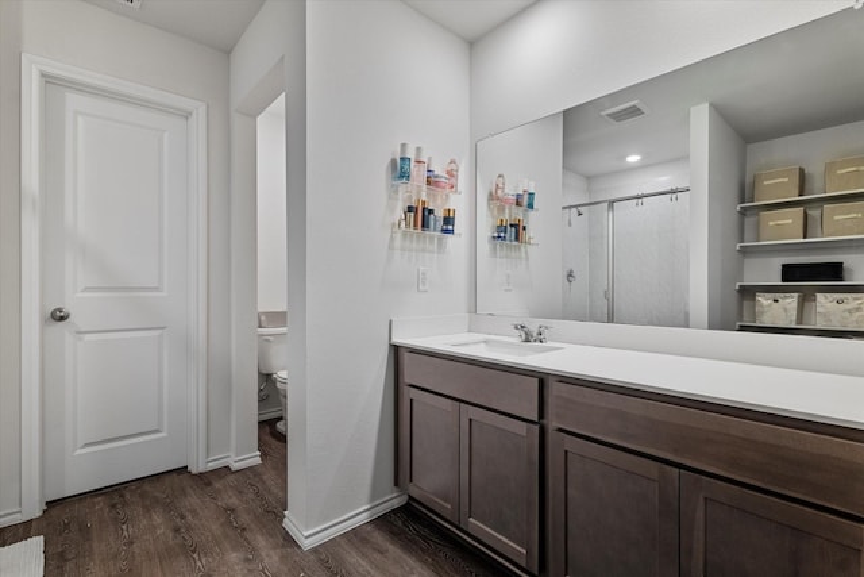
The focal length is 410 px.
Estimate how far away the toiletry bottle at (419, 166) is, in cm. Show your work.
Edges: (421, 146), (417, 185)
Physical size ~ 20.3 cm
Apparent size = sqrt((421 - 417)**2 + (185 - 146)**2) = 39 px
Depth = focal length * physical size / apparent size = 410 * 20.3 / 39 = 213.4 cm
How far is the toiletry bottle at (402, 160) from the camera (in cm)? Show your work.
Edges: (406, 143), (402, 182)
Physical size ~ 19.6 cm
Apparent size = sqrt((406 - 402)**2 + (182 - 143)**2) = 39 px
Depth = focal length * physical size / apparent size = 410 * 19.6 / 39 = 206.1 cm
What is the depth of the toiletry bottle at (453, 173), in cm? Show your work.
Edges: (452, 158), (452, 192)
Physical size ~ 19.0 cm
Apparent size = 192 - 158 = 34 px
Depth = focal length * physical size / apparent size = 410 * 19.0 / 34 = 229.1 cm
